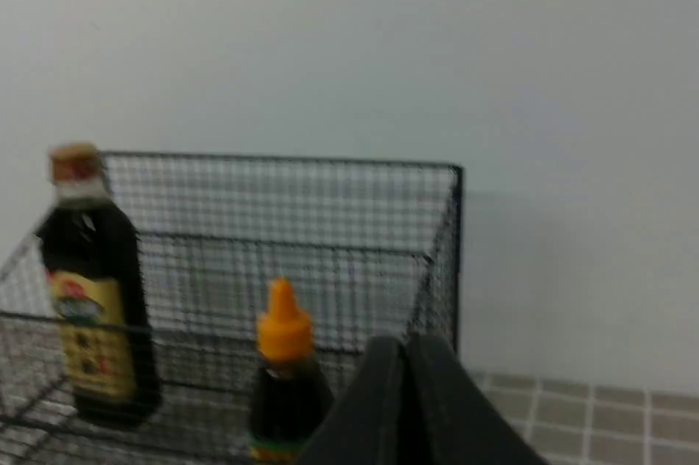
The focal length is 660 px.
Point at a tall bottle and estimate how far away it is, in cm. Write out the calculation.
Pixel: (88, 236)
Edge pixels: (70, 144), (123, 429)
Size in the image = √((123 - 70)² + (429 - 144)²) = 290 px
True size ≈ 24.2 cm
Depth = focal length × true size / size in the image = 660 × 24.2 / 290 = 55.1 cm
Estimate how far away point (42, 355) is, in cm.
73.0
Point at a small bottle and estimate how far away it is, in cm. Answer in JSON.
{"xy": [291, 403], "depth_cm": 36.4}
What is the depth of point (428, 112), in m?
0.579
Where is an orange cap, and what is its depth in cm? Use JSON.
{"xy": [284, 324], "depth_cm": 35.0}
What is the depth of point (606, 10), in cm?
50.4
